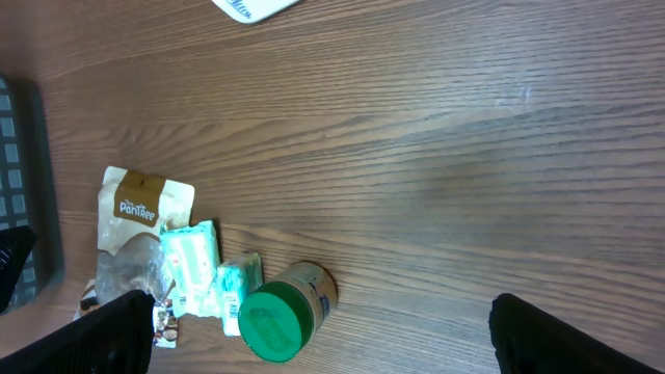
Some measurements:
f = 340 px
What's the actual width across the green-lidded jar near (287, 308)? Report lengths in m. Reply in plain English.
The true width of the green-lidded jar near (287, 308) is 0.062m.
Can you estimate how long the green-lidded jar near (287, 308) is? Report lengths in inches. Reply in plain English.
Judging from the image, the green-lidded jar near (287, 308) is about 3.8in long.
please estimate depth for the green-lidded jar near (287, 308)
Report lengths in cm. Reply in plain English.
The depth of the green-lidded jar near (287, 308) is 28.4cm.
